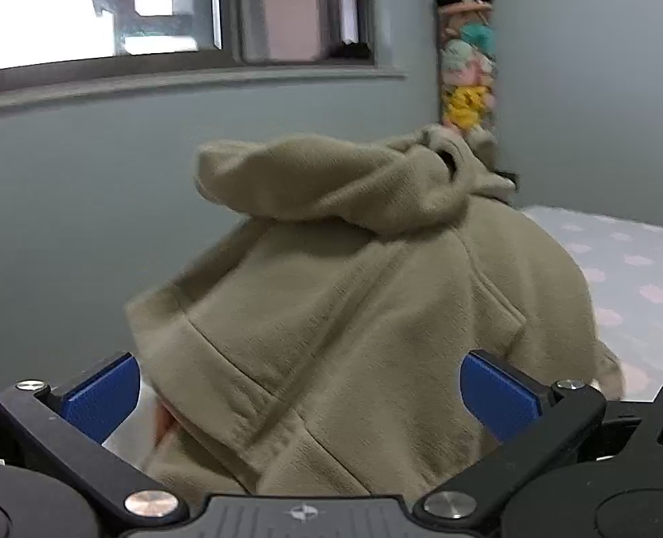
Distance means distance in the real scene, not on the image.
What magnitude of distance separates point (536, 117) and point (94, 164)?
5.780 ft

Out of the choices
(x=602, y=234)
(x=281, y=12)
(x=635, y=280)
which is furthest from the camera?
(x=281, y=12)

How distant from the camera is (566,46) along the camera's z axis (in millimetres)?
1826

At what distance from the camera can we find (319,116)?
175.7 centimetres

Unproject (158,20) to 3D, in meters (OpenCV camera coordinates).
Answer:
(-0.512, -0.744, 1.350)

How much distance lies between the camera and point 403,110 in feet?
6.744

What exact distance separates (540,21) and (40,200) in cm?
197.8

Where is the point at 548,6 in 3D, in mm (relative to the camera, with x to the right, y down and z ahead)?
(929, -1074, 1804)

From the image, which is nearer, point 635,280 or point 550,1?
point 635,280

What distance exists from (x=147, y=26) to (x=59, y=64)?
312 mm

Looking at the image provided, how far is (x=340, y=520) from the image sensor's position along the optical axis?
0.064 metres

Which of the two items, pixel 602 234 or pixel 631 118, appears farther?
pixel 631 118

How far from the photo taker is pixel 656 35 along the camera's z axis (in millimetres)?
1557

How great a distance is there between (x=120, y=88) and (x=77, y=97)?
12.4cm

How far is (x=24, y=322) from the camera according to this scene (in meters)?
1.218

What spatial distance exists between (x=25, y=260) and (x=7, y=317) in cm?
16.8

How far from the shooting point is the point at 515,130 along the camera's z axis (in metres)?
2.124

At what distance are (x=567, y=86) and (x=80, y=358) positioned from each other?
2074 mm

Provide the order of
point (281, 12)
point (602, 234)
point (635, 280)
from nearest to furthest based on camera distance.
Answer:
point (635, 280) → point (602, 234) → point (281, 12)

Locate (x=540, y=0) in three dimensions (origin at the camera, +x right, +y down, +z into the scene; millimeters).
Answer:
(898, -1106, 1816)

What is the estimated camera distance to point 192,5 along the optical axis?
55.51 inches

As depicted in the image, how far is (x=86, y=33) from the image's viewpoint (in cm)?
121.2

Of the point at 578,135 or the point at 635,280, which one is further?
the point at 578,135
